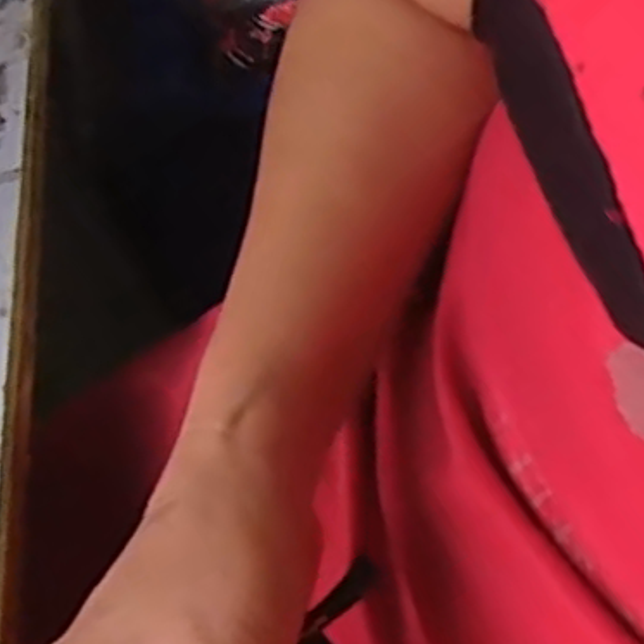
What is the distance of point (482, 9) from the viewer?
0.255 m

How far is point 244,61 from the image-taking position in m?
0.816

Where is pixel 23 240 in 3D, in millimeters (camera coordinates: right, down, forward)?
(-143, -40, 480)

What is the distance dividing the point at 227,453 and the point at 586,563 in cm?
10.4

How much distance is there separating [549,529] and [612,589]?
0.082ft

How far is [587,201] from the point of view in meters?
0.223

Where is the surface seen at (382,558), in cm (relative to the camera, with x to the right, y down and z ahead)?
(2.2, 8.3, 36.3)

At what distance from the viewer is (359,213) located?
323 mm

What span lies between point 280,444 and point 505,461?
0.069 metres

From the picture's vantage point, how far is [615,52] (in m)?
0.197

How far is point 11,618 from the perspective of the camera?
1.187 ft

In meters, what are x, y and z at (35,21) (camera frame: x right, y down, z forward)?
(-0.177, -0.186, 0.603)

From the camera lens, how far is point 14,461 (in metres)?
0.403

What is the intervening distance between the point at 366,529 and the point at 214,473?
0.112m

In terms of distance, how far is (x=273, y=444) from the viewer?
0.931 feet

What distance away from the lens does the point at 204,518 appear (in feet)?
0.868
